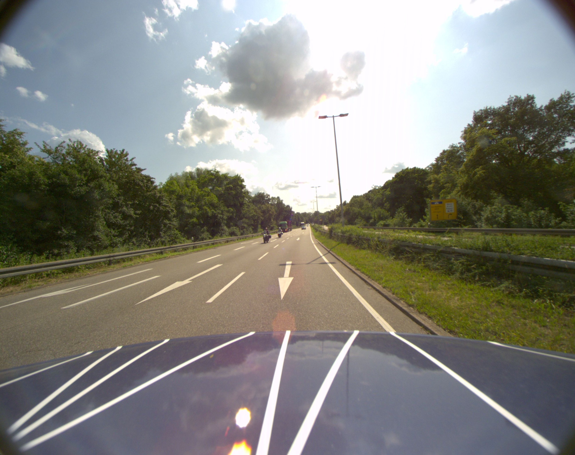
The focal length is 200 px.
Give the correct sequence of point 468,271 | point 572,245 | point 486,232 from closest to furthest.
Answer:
point 468,271 < point 572,245 < point 486,232

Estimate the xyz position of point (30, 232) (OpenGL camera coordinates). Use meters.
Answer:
(-12.65, -0.11, -9.89)

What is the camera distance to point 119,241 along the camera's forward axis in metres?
14.5

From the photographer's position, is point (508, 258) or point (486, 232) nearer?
point (508, 258)

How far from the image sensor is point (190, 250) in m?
17.8

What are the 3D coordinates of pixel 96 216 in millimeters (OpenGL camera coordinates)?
(-11970, 859, -12597)

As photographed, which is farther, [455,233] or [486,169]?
[486,169]

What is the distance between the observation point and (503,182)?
78.9 ft

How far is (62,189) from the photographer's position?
10.6 meters

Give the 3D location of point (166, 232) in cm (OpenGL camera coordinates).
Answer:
(-1206, -24, -1988)

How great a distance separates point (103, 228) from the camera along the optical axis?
45.2 ft

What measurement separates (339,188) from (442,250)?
11.4 meters

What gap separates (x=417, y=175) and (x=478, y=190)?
36.0 metres

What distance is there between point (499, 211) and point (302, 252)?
18.7 meters

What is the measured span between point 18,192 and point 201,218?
2177cm

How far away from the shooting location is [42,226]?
9808mm

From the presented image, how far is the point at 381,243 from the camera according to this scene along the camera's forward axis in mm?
8840

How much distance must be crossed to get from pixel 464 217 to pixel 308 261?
21950mm

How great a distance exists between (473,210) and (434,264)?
2184 centimetres

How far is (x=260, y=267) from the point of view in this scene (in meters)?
8.82

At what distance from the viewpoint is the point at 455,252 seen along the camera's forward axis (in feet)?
16.2

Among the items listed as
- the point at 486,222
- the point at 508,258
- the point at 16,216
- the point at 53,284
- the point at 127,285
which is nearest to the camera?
the point at 508,258

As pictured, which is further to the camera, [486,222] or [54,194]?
[486,222]
